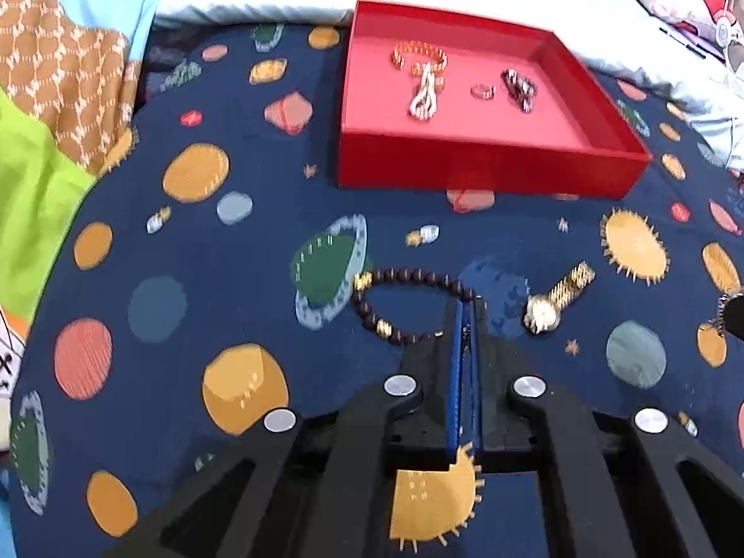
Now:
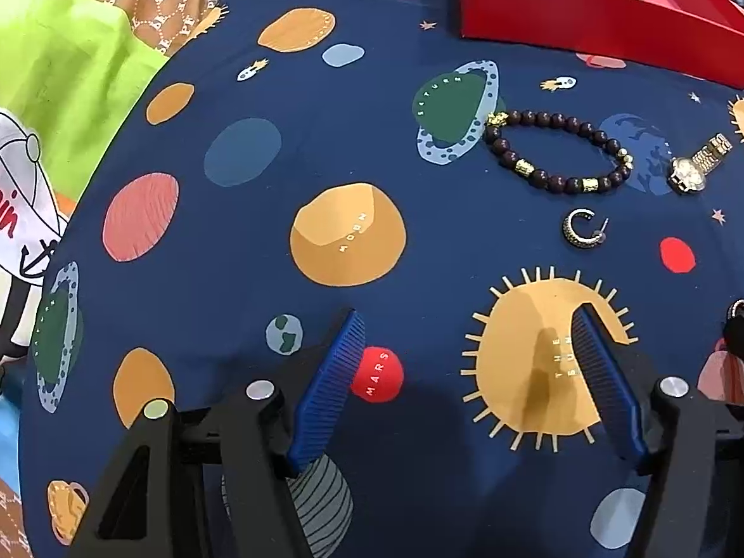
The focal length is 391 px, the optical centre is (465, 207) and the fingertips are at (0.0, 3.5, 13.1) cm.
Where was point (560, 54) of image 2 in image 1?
[430, 195]
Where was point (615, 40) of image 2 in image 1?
[482, 179]
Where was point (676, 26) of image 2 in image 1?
[544, 159]
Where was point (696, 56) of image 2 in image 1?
[570, 177]
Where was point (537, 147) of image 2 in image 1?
[398, 306]
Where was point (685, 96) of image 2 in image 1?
[552, 226]
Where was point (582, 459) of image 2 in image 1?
[439, 557]
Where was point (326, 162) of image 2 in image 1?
[222, 325]
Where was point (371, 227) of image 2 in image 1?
[261, 386]
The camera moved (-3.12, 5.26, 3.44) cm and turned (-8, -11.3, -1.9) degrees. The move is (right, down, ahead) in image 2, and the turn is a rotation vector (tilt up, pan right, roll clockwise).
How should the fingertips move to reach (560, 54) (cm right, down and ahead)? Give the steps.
Same point in image 1: (430, 195)
Lens distortion: too large to triangulate
Estimated depth ≈ 23.0 cm
Right of the camera ≈ 6.1 cm
Down from the camera ≈ -9.8 cm
Offset = (right, down, depth) - fingertips = (6.1, -9.8, 23.0) - (0.0, 3.5, 13.1) = (6.1, -13.3, 9.9) cm
Between the fingers? no
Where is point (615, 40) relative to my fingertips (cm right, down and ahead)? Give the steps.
Same point in image 1: (482, 179)
Lens distortion: too large to triangulate
Estimated depth ≈ 22.4 cm
Right of the camera ≈ 9.7 cm
Down from the camera ≈ -10.9 cm
Offset = (right, down, depth) - fingertips = (9.7, -10.9, 22.4) - (0.0, 3.5, 13.1) = (9.7, -14.4, 9.3) cm
Between the fingers? no
